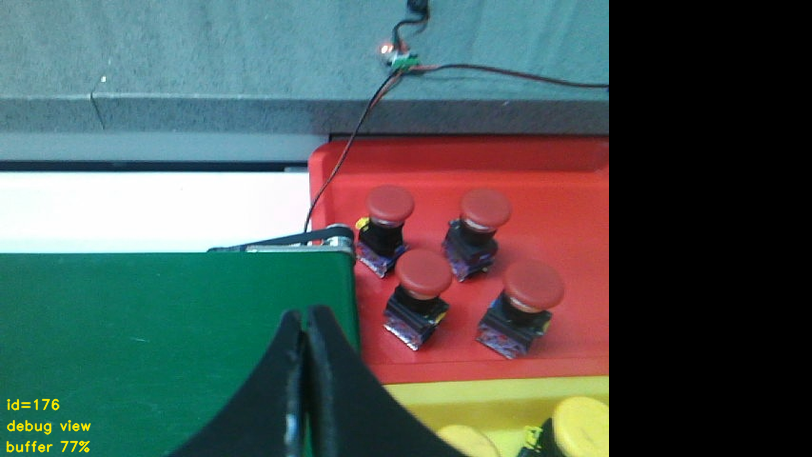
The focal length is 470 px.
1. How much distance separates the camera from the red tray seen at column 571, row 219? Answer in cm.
It's 45 centimetres away.
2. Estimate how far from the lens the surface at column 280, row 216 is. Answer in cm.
It's about 46 centimetres away.
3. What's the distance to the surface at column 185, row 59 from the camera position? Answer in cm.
Roughly 48 centimetres.
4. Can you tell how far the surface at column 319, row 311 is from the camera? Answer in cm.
Somewhere near 11 centimetres.
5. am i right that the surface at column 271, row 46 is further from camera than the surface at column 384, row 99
Yes
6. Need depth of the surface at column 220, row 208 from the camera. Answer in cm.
Roughly 47 centimetres from the viewpoint.
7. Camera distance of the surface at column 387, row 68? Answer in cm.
Somewhere near 46 centimetres.
